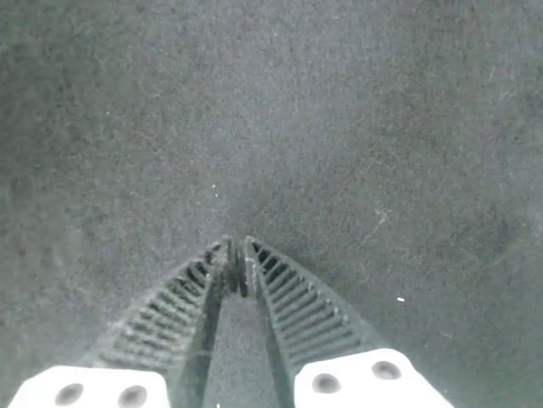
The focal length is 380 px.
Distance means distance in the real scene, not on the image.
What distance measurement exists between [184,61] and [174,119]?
19 millimetres

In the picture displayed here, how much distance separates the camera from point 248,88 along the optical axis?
0.129 m

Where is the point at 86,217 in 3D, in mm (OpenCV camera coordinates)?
(-59, 6, 127)

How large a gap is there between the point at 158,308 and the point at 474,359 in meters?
0.117

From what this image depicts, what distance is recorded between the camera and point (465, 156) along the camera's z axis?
137 mm

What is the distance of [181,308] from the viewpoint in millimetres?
95

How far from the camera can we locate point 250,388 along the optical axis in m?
0.135

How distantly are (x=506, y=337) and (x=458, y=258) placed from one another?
36 millimetres

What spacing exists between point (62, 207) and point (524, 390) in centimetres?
17.9

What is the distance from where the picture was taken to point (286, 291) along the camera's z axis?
0.338 feet

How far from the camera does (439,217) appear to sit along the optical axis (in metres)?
0.138

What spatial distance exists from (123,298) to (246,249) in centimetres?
4.6

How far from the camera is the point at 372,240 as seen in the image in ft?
0.446

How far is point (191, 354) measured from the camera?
85mm

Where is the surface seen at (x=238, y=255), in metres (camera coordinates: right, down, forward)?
(-0.009, 0.019, 0.130)

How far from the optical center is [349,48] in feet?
0.430

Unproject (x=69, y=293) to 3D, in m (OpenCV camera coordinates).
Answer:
(-0.065, 0.031, 0.128)

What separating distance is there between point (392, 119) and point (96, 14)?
0.103 m
